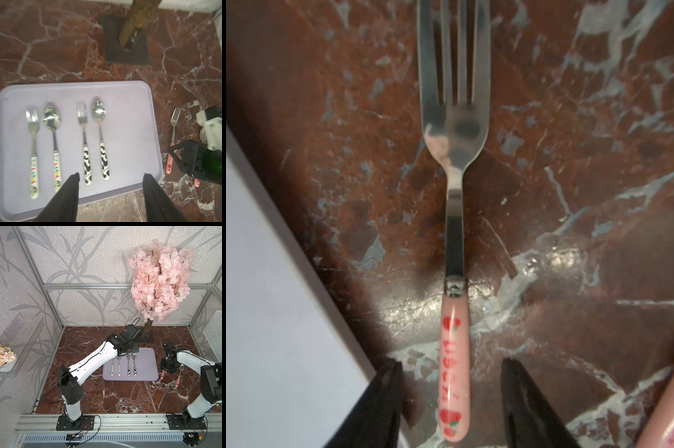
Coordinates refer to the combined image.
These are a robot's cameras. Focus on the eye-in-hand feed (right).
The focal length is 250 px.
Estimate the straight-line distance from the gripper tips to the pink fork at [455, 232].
around 4.8 centimeters
